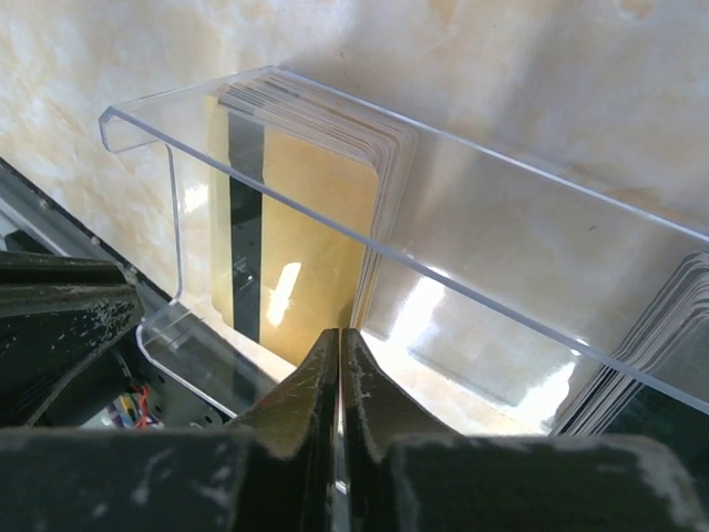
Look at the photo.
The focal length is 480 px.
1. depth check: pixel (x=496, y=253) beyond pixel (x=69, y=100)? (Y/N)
N.
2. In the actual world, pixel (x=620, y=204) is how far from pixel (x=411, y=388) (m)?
About 0.11 metres.
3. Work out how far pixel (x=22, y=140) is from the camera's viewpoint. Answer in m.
About 0.27 metres.
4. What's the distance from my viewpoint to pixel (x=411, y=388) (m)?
About 0.20 metres.
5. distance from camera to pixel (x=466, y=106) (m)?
About 0.13 metres.
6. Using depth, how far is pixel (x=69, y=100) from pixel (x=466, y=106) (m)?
About 0.19 metres.
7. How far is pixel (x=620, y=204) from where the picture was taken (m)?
About 0.12 metres.
